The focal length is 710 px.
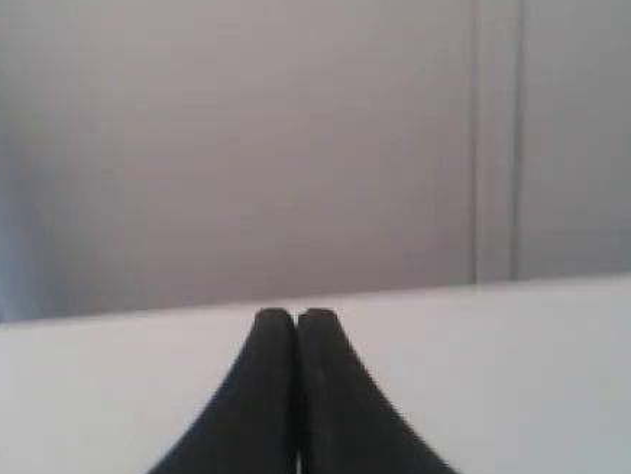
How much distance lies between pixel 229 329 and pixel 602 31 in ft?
1.953

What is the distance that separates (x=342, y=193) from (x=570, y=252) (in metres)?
0.338

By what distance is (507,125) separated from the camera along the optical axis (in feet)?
3.143

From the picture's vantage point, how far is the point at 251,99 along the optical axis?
95.1 cm

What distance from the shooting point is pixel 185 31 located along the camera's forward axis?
0.911m

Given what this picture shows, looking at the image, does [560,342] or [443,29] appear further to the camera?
[443,29]

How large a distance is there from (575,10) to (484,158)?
219 mm

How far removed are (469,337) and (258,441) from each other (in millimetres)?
611

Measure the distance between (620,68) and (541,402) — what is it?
1.719 feet

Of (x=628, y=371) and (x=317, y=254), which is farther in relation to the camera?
(x=317, y=254)

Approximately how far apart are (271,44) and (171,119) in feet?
0.571

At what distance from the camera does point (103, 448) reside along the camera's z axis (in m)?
0.577

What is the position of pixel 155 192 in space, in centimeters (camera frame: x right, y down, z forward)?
(-22.9, -6.4, 101.0)

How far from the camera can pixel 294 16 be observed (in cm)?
90.2

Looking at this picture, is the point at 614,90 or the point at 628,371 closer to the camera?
the point at 628,371

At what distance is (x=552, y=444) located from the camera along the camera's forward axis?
544 millimetres

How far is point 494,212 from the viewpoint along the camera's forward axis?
40.15 inches

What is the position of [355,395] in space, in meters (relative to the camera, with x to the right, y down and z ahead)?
(0.005, 0.019, 0.091)

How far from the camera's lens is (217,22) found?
906mm

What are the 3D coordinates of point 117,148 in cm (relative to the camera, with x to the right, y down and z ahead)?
(-27.7, -12.3, 98.1)

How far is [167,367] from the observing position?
26.25 inches
